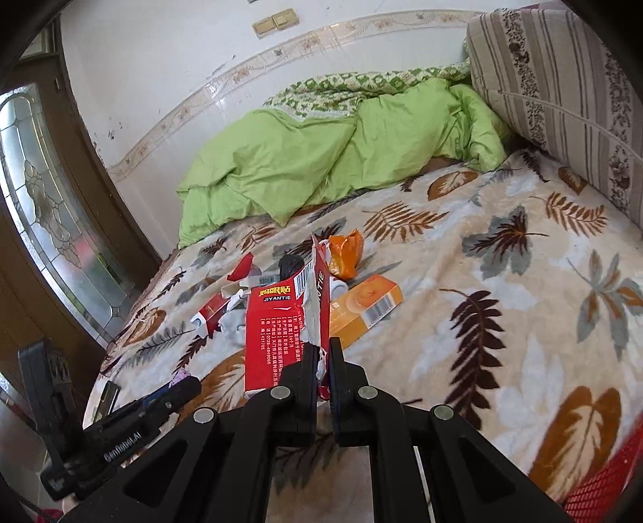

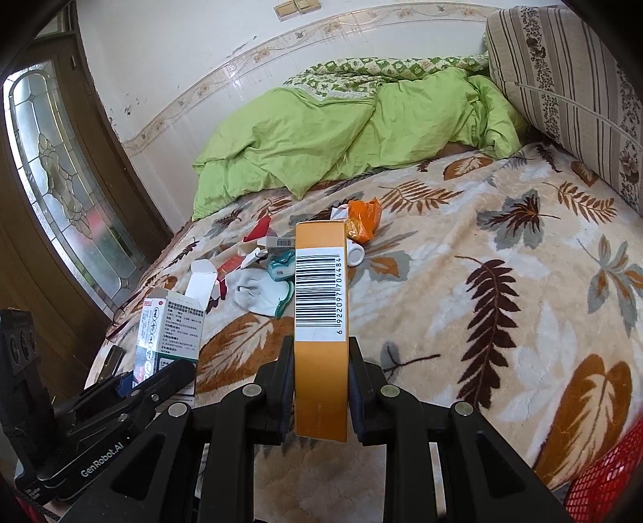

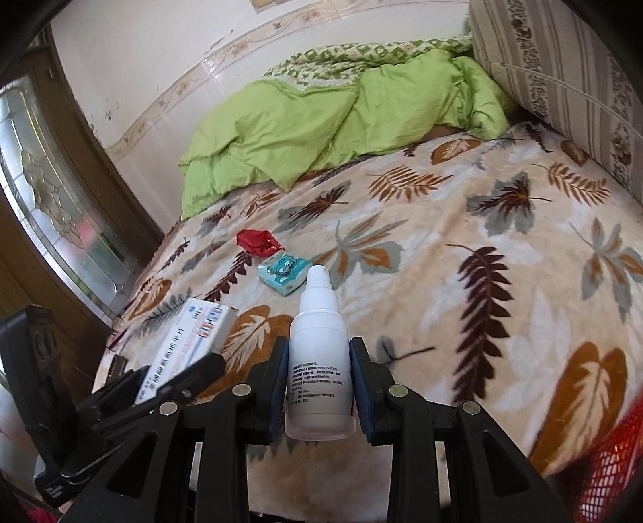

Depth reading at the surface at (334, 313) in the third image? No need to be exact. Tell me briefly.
Maybe 120 millimeters.
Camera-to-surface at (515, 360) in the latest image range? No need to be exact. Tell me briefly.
139 millimeters, roughly.
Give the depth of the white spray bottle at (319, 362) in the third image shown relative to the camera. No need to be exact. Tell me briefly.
101 millimeters from the camera.
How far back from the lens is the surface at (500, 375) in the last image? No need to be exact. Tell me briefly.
About 140 millimeters from the camera.
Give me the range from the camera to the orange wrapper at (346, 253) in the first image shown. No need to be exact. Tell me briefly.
332 millimeters, roughly.
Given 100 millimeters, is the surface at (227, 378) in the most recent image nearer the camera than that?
No
